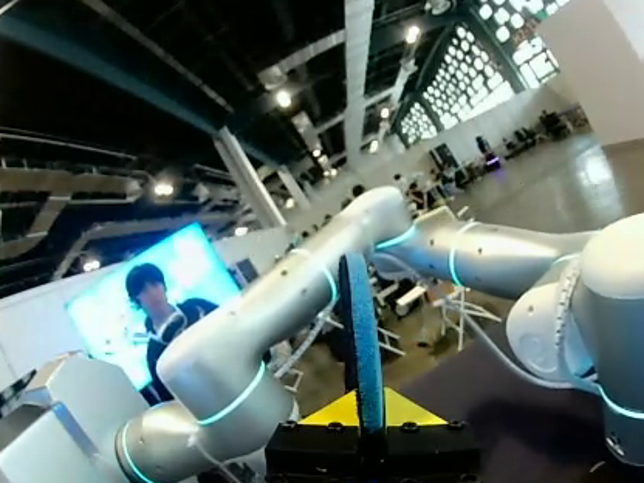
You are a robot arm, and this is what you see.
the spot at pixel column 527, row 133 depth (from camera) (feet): 21.4
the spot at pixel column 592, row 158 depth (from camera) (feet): 13.6
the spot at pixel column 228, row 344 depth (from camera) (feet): 1.2
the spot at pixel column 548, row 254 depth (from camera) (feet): 1.0
